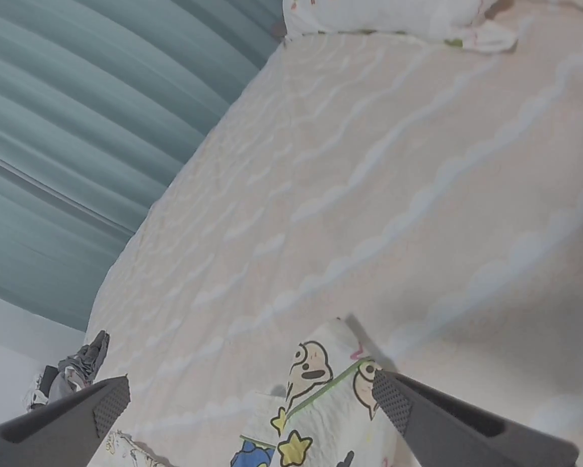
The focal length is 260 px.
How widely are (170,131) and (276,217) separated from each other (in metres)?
1.091

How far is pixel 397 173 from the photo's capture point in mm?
216

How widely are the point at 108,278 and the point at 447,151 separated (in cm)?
147.2

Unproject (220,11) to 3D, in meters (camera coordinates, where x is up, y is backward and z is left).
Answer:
(0.930, -0.872, 0.252)

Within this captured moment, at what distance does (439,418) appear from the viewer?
0.055m

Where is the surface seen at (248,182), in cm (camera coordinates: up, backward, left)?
(8.3, -41.7, 6.8)

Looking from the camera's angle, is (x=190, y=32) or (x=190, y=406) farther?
(x=190, y=32)

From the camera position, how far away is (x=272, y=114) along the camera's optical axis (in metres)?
0.489

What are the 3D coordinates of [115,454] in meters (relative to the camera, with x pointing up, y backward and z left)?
(-0.370, -0.280, 0.277)

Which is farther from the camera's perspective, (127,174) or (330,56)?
(127,174)

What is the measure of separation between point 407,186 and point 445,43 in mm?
198

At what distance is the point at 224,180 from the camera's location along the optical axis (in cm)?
51.1

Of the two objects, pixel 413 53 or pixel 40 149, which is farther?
pixel 40 149

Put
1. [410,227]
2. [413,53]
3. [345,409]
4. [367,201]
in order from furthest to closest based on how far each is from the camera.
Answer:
[413,53] > [367,201] > [410,227] > [345,409]

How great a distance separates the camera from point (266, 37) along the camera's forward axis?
100.1 centimetres

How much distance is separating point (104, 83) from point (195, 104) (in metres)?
0.434

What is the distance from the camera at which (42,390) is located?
4.570 ft

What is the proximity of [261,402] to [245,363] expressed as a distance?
60 millimetres

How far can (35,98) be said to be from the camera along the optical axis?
79.0 cm

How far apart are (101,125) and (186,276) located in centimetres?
109.0

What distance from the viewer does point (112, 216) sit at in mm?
1310

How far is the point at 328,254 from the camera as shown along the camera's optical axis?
229 mm

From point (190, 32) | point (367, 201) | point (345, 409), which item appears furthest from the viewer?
point (190, 32)
